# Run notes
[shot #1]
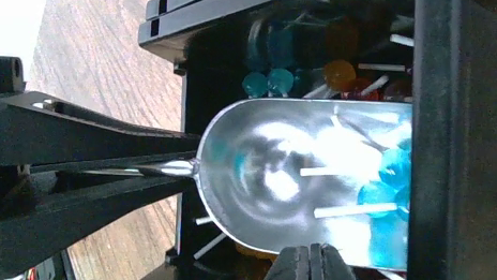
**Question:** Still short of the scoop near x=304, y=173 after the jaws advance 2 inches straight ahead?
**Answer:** Yep.

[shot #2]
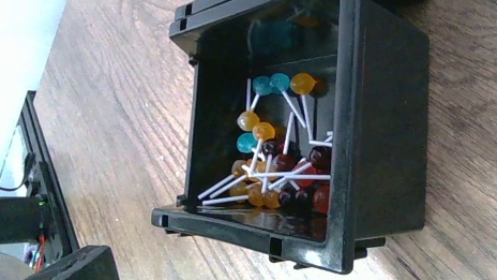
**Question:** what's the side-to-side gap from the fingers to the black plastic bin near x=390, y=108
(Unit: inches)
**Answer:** right: 1.4

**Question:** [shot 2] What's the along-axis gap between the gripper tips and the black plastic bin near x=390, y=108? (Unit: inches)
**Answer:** 3.8

